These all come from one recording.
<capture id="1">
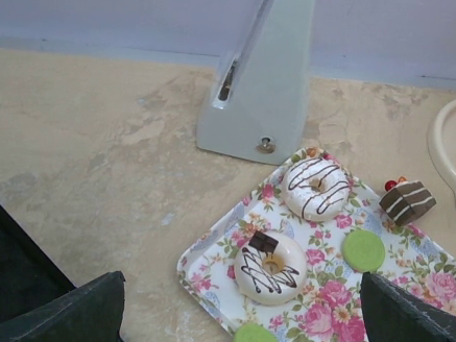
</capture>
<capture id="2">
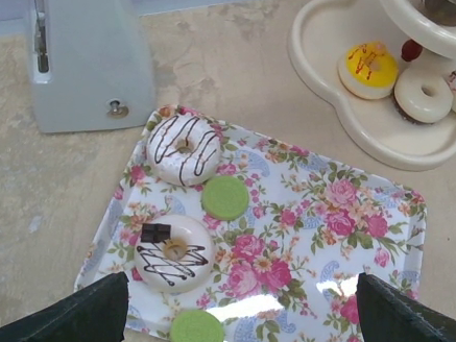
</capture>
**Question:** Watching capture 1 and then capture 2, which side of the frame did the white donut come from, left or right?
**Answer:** Right

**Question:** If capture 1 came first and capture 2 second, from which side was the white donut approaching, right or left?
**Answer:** Right

